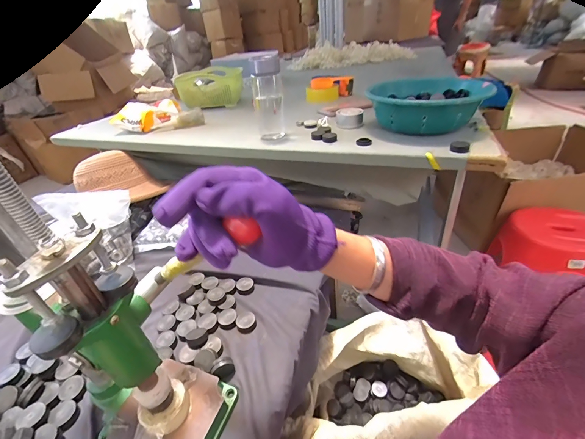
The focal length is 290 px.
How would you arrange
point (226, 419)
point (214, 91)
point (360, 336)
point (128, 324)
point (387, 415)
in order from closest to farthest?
point (128, 324)
point (226, 419)
point (387, 415)
point (360, 336)
point (214, 91)

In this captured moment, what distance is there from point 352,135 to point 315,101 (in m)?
0.474

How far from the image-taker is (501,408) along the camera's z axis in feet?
0.792

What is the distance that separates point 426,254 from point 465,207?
1.213 meters

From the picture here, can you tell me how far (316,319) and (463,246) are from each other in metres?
1.172

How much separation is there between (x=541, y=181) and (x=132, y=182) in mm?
1352

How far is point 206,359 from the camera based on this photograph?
43.2cm

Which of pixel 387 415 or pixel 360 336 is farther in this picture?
pixel 360 336

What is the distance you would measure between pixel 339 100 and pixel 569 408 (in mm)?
1021

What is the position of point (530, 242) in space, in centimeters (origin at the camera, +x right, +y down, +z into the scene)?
(80.2, 7.6, 98.3)

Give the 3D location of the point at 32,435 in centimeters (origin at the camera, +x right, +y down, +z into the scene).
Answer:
(-32.2, 26.6, 36.1)

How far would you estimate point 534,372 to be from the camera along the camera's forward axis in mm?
225

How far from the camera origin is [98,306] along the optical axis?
0.256 metres

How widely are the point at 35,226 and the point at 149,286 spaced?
0.505 feet

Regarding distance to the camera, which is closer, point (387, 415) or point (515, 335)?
point (515, 335)

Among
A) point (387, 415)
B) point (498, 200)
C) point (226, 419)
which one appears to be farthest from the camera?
point (498, 200)

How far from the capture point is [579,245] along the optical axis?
895 millimetres

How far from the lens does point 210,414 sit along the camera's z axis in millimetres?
363

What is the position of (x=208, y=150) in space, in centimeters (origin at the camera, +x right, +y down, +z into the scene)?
(-21.3, -17.5, 74.0)

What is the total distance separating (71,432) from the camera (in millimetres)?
386

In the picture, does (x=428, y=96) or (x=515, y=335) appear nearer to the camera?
(x=515, y=335)

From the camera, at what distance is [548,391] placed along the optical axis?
217 mm

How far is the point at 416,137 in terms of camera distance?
2.102ft
